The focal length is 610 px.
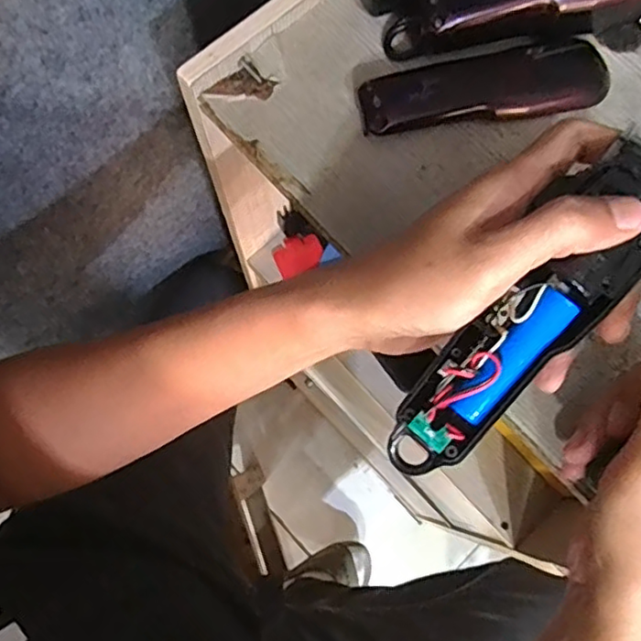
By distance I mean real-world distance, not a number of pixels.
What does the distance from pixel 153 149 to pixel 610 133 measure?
40.5cm

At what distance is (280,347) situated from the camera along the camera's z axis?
12.07 inches

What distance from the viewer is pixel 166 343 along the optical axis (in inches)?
12.48

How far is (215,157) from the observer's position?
16.90 inches

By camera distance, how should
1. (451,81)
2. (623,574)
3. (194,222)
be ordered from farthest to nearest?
(194,222) > (451,81) > (623,574)

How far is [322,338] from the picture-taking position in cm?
29.6

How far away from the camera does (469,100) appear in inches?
13.48

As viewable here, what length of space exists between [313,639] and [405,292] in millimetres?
447

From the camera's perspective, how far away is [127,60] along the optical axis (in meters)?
0.453

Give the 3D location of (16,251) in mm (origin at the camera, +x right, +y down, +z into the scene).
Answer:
(-260, -59, 523)

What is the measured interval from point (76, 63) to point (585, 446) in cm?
39.8

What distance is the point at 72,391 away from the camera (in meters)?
0.334

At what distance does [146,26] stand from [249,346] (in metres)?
0.277

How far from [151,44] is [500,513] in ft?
1.620

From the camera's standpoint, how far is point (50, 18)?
0.380m

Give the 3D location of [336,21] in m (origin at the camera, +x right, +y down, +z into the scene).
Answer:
(0.010, -0.182, 0.373)

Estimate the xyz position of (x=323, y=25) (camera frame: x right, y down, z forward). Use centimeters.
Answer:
(0.2, -18.0, 37.3)

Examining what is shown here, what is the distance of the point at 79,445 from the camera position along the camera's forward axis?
343mm

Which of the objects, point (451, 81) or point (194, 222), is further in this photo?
point (194, 222)

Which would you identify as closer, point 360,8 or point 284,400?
point 360,8

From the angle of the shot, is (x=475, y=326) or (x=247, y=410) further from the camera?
(x=247, y=410)

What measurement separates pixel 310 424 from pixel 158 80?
2.662 ft

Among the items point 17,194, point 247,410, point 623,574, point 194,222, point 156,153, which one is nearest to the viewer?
point 623,574
